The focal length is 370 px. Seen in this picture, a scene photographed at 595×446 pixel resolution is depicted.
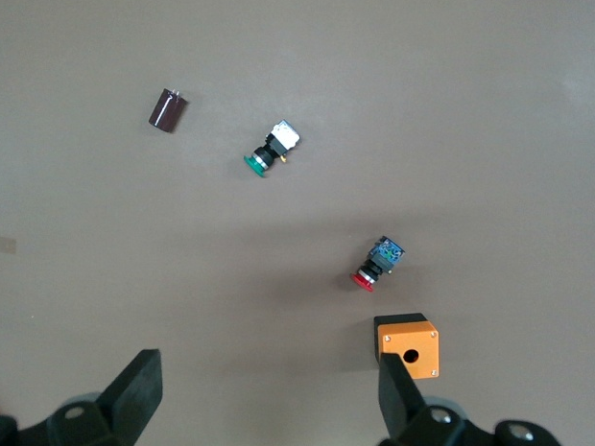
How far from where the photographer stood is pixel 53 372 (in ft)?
1.916

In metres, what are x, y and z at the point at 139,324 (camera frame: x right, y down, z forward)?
(-0.244, 0.158, 0.571)

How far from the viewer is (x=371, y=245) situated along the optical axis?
55.1 cm

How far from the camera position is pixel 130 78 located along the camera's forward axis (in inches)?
20.07

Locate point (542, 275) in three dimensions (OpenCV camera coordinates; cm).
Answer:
(37.3, 8.0, 55.9)

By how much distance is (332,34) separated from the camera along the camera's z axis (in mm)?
501

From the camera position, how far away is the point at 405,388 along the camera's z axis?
119mm

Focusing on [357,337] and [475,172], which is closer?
[475,172]

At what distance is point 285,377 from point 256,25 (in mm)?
521

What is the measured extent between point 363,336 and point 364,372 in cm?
6.2

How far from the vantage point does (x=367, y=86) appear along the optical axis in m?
0.513

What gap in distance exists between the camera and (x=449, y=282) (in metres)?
0.561

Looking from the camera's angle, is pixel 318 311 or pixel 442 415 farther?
pixel 318 311

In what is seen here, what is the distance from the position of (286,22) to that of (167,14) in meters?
0.160

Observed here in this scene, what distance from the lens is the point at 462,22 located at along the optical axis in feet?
1.639

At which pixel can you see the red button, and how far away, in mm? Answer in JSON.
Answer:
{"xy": [376, 264], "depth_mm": 529}

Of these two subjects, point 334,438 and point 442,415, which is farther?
point 334,438

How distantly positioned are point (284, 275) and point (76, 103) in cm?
38.3
